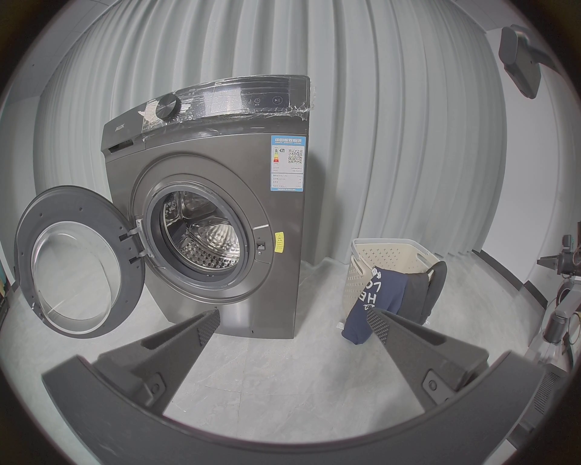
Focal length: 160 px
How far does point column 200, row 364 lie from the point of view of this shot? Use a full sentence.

The depth of point column 200, row 364 is 45.3 centimeters.

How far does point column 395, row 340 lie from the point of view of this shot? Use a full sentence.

The depth of point column 395, row 340 is 6.3 centimeters.

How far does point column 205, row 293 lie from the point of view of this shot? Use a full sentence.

The depth of point column 205, row 293 is 47.6 centimeters.

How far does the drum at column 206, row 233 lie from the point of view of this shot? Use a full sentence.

The depth of the drum at column 206, row 233 is 70.2 centimeters.

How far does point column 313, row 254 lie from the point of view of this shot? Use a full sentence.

The depth of point column 313, row 254 is 103.8 centimeters.

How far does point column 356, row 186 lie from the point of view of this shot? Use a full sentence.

The depth of point column 356, row 186 is 86.4 centimeters.

